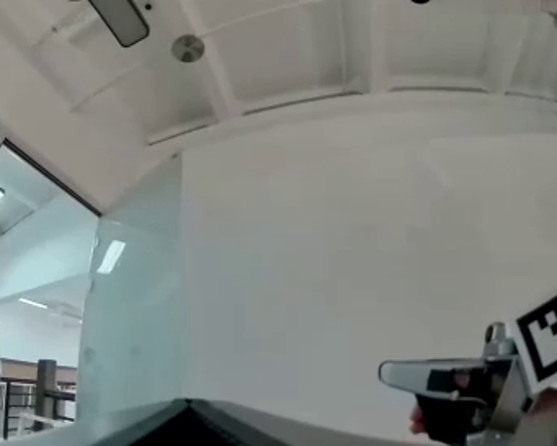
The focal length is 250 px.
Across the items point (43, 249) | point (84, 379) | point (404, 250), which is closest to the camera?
point (84, 379)

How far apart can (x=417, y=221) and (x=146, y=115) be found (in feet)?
8.699

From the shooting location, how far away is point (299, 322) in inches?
51.88

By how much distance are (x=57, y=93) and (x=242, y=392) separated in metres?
2.372

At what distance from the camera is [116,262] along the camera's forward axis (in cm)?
116.7

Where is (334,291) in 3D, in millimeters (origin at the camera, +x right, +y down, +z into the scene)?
(323, 373, 1397)

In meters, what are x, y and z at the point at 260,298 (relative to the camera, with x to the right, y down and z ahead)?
(-0.092, 0.437, 1.412)

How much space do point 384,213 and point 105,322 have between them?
1796mm

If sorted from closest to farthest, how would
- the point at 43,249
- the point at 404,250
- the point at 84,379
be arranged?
the point at 84,379 < the point at 404,250 < the point at 43,249

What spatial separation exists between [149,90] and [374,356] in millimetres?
2867

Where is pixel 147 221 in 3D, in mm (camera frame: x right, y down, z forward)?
(-664, -30, 1160)

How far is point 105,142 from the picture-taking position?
1757 mm

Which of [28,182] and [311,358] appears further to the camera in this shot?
[28,182]

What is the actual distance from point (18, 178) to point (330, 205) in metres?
3.711

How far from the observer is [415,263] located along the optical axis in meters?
1.441

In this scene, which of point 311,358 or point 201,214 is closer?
point 311,358

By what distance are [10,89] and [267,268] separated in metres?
1.944

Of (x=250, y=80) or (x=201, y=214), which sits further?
(x=250, y=80)

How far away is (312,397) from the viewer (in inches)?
43.23

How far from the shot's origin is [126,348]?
0.865 metres

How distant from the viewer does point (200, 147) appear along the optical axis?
2.340 metres

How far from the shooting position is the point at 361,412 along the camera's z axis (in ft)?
3.419

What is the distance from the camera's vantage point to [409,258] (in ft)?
4.795
